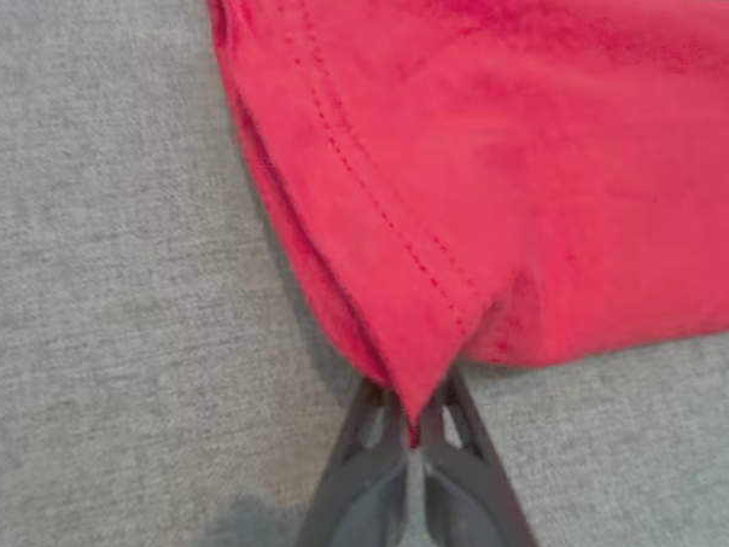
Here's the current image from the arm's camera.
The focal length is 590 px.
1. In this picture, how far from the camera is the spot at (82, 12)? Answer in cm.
The distance between the lens and the spot at (82, 12) is 14.5 cm.
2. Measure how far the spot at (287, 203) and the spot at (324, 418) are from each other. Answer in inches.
The distance separating the spot at (287, 203) and the spot at (324, 418) is roughly 1.7 in.
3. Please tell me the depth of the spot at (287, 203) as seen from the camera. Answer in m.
Relative to the camera, the spot at (287, 203) sits at a depth of 0.124 m.
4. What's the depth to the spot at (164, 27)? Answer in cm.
Measured from the camera, the spot at (164, 27) is 14.6 cm away.
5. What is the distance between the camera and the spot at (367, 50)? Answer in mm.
The z-distance from the camera to the spot at (367, 50) is 139 mm.
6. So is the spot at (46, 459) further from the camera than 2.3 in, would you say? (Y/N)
Y
